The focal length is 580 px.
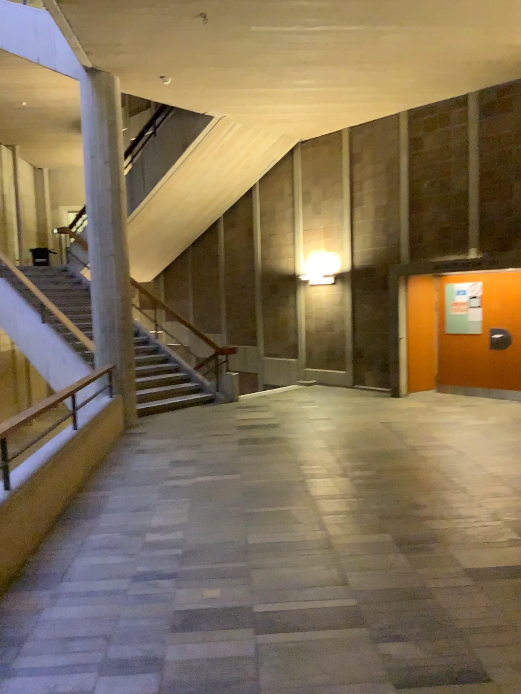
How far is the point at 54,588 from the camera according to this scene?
3488 millimetres

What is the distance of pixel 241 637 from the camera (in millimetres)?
2957

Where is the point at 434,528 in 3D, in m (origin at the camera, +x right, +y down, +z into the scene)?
(1.26, 1.36, 4.14)

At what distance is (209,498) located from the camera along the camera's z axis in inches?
193

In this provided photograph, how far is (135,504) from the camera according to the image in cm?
481

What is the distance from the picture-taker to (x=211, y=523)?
441 cm

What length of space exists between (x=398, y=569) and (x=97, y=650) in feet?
6.00

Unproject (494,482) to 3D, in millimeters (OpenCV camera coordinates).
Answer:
(1914, 1169, 4695)

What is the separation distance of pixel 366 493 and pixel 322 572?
4.17 ft

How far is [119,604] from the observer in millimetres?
3287

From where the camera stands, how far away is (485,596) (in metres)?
3.25

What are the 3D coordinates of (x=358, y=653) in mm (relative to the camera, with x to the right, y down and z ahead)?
(482, 1534, 2809)

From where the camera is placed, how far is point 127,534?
4.24 metres

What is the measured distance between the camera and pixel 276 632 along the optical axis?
9.80 feet
